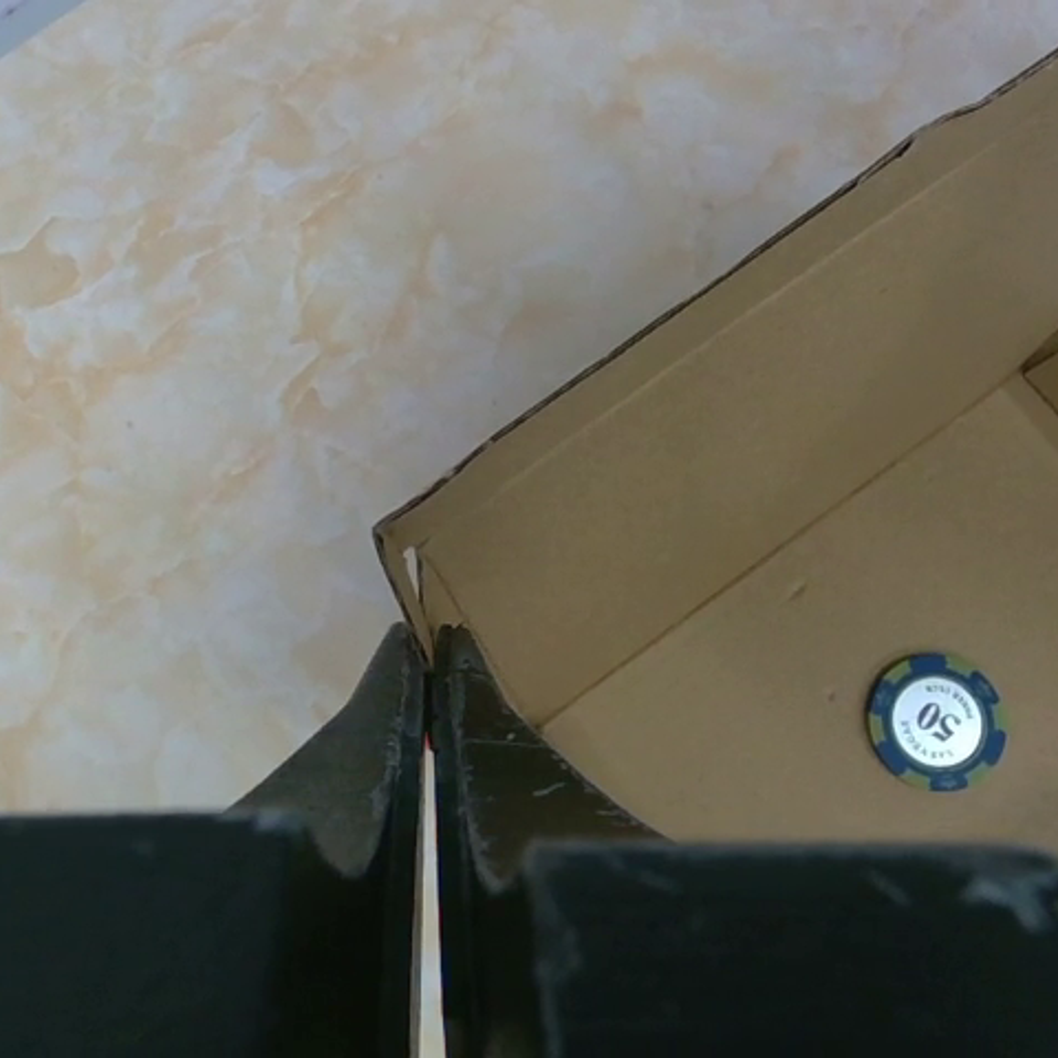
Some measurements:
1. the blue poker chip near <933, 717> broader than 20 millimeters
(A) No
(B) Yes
(B)
